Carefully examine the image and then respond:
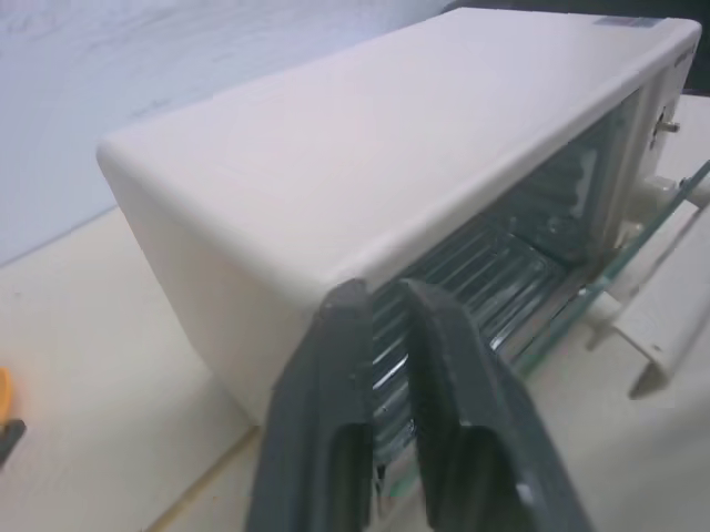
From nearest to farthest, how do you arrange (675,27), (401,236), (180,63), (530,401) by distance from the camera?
1. (530,401)
2. (401,236)
3. (675,27)
4. (180,63)

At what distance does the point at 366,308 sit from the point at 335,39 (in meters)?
0.63

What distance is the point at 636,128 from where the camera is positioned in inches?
9.62

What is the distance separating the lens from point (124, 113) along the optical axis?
0.46 m

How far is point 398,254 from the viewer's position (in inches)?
4.72

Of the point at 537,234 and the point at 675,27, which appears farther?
the point at 537,234

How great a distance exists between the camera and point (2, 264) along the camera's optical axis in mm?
425

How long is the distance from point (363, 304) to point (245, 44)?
536 millimetres

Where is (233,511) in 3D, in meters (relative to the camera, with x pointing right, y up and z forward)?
(-0.069, -0.140, 0.247)

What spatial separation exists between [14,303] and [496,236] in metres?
0.44

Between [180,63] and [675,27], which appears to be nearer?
[675,27]

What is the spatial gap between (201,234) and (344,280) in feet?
0.18

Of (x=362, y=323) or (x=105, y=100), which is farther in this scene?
(x=105, y=100)

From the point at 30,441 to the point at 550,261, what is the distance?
1.261ft

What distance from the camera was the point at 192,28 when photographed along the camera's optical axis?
0.47m

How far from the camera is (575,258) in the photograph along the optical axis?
1.044 ft

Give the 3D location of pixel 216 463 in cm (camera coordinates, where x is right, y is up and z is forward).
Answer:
(-8.6, -12.2, 26.9)

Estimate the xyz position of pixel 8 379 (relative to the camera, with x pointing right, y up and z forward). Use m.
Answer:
(-0.263, -0.085, 0.327)

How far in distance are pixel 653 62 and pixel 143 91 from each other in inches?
18.03

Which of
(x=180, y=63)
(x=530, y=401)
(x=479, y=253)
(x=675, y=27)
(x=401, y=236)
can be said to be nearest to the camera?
(x=530, y=401)

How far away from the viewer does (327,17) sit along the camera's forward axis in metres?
0.59

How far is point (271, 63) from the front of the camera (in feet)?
1.82

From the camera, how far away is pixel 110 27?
0.42 meters
